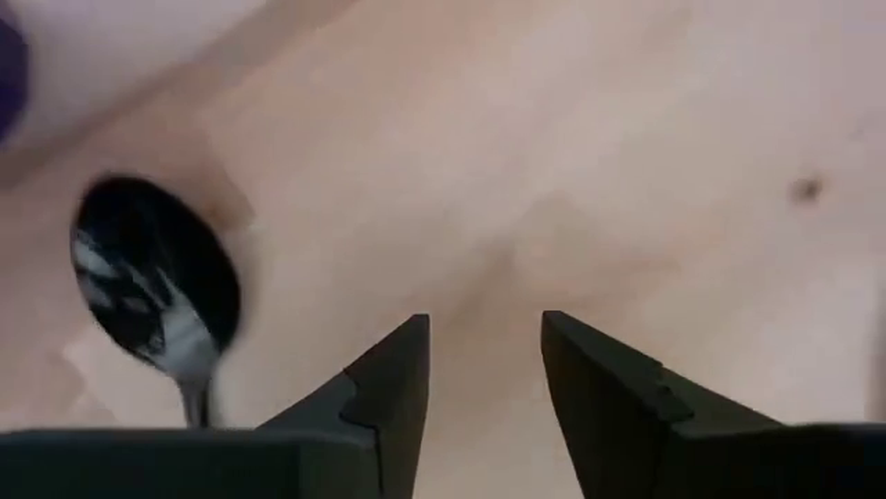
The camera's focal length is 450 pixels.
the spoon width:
0.052m
